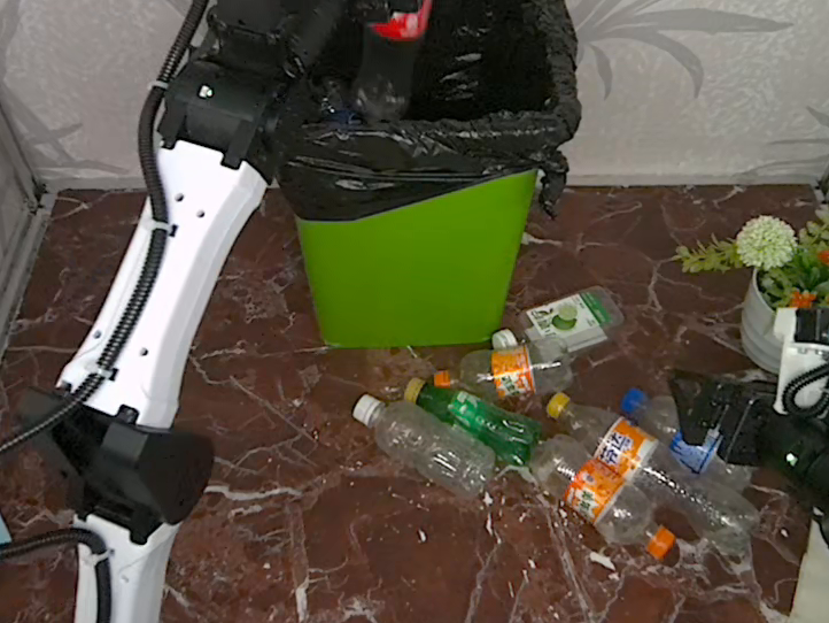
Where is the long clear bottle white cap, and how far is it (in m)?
(411, 432), 0.919 m
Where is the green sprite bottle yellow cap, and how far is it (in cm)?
(511, 435), 91.5 cm
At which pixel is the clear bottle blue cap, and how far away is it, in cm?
(664, 462), 91.8 cm
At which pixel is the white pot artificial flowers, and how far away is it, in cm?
(816, 268), 95.7 cm
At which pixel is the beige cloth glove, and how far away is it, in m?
(824, 599), 0.853 m
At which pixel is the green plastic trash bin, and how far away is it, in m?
(440, 283), 0.997 m
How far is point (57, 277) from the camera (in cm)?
113.6
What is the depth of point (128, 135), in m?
1.21
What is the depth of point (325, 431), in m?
0.99
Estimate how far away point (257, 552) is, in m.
0.89
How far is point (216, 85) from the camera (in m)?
0.56
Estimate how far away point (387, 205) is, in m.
0.83
